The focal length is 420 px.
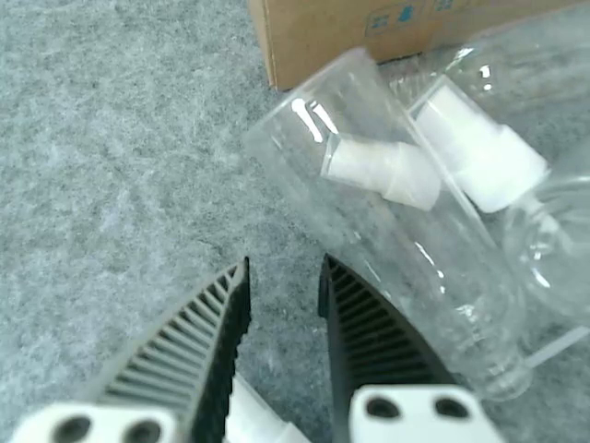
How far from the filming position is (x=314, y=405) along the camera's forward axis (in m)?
0.135

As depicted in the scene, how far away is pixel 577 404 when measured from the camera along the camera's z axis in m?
0.133

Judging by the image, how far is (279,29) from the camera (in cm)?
14.1

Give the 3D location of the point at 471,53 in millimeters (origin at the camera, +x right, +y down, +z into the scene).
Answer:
(70, -68, 166)

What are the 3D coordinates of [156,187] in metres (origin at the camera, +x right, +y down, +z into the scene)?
(-0.053, -0.014, 0.160)

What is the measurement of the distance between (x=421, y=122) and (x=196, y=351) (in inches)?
3.78

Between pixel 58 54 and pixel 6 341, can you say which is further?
pixel 58 54

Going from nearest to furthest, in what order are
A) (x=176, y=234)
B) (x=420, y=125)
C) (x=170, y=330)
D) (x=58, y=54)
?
(x=170, y=330), (x=420, y=125), (x=176, y=234), (x=58, y=54)

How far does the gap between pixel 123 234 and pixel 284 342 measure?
72 mm

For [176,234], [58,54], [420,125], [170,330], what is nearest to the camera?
[170,330]

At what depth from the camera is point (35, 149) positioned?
0.169 metres

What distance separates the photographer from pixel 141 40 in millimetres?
181

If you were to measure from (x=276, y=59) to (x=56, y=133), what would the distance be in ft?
0.311

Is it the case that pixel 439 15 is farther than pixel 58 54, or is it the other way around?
pixel 58 54

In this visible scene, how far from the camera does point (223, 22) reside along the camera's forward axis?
0.180 meters

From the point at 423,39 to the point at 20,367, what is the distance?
0.622ft

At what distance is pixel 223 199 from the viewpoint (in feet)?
0.515

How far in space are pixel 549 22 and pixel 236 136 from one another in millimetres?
132

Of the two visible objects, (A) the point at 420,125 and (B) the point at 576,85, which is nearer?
(A) the point at 420,125

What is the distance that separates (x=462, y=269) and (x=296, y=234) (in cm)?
5.8

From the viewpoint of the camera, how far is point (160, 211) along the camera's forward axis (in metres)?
0.157

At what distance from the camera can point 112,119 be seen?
6.72 inches

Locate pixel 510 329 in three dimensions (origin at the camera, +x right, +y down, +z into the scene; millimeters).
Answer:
(71, 34, 137)
